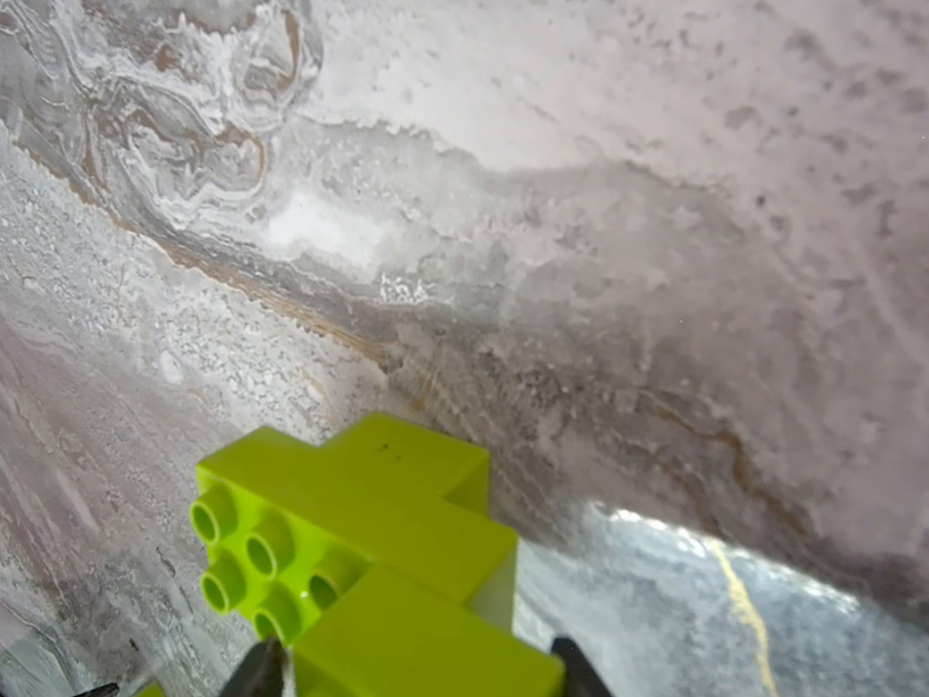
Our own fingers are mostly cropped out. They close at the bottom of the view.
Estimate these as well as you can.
the 3d offset from hand to the small square lime-green studded brick seen at (399, 654) in hand frame
Give it in cm.

left 0.1 cm, then up 1.8 cm, then back 1.0 cm

